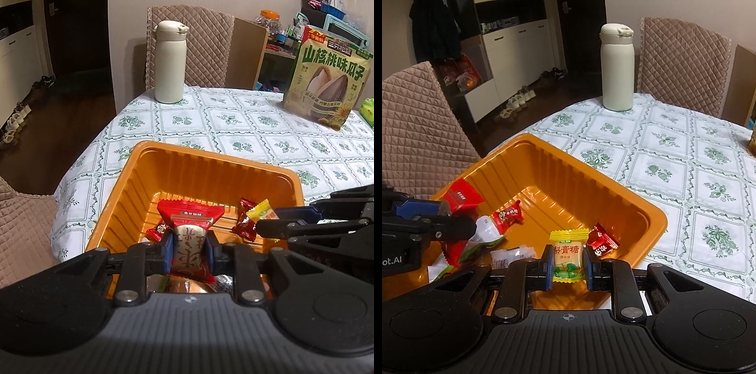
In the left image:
[INFO] the cloth at (x=254, y=135) depth estimate: 0.41 m
[INFO] pixel (x=268, y=132) range from camera: 0.42 m
[INFO] the red packet at (x=189, y=227) or pixel (x=188, y=171) in front: The red packet at (x=189, y=227)
[INFO] pixel (x=308, y=156) observed depth: 0.38 m
[INFO] camera depth of pixel (x=31, y=48): 1.59 m
[INFO] pixel (x=274, y=8) depth (from camera): 0.88 m
[INFO] distance the red packet at (x=189, y=227) to pixel (x=31, y=48): 2.85 m
